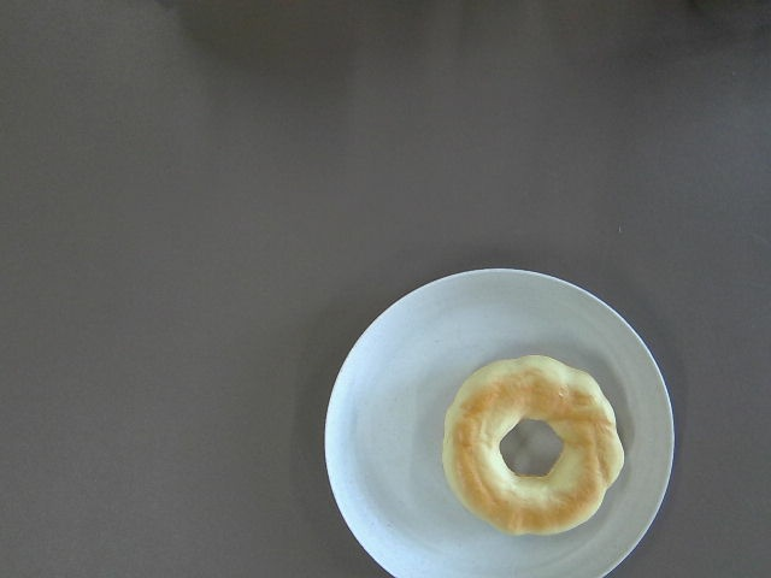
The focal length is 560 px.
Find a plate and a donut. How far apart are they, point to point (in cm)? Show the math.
Plate: at (466, 319), depth: about 32.5 cm
Donut: at (507, 391), depth: about 30.2 cm
Gap across the image: about 4.2 cm
Depth gap = 32.5 - 30.2 = 2.3 cm
Distance = sqrt(gap across the image^2 + depth gap^2) = sqrt(4.2^2 + 2.3^2) = 4.8 cm
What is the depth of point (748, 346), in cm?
32.6
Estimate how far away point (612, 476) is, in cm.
30.3
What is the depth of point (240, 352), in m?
0.335
